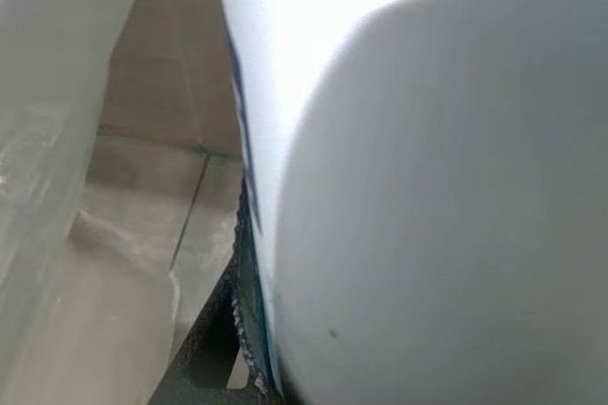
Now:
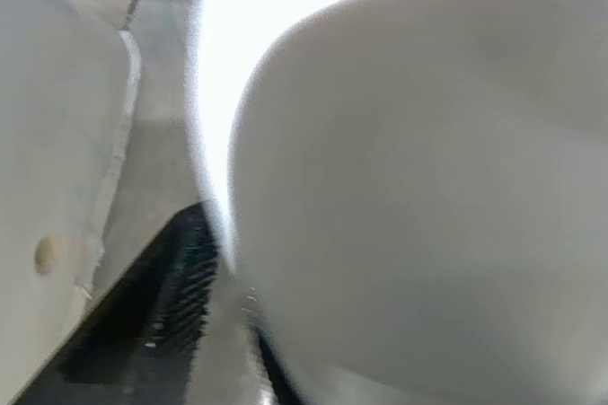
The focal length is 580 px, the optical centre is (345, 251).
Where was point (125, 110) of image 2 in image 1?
[172, 318]
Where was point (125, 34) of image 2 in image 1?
[171, 273]
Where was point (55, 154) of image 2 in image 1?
[142, 357]
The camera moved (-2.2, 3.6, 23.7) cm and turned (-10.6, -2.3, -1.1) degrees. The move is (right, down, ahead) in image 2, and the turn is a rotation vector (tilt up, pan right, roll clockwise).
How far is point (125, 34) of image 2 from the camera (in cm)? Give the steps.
Match in image 1: (171, 273)
Lens distortion: small
With the camera's turn undone = (171, 273) rotated by (10.6, 2.3, 1.1) degrees = (195, 162)
Shift in y = 162 - 34 = 128 px
Pixels from centre = 162 - 251 = -89 px
Depth = (focal length * move down - pixels from centre * move ahead) / shift = (580 * 3.6 - (-89) * 23.7) / 128 = (2088 - (-2109.3)) / 128 = 4197.3 / 128 = 32.8 cm
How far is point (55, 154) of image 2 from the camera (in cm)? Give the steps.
Match in image 1: (142, 357)
Lens distortion: small
With the camera's turn undone = (142, 357) rotated by (10.6, 2.3, 1.1) degrees = (170, 244)
Shift in x = 170 - 55 = 115 px
Pixels from centre = 170 - 345 = -175 px
Depth = (focal length * move right - pixels from centre * move ahead) / shift = (580 * (-2.2) - (-175) * 23.7) / 115 = (-1276 - (-4147.5)) / 115 = 2871.5 / 115 = 25.0 cm
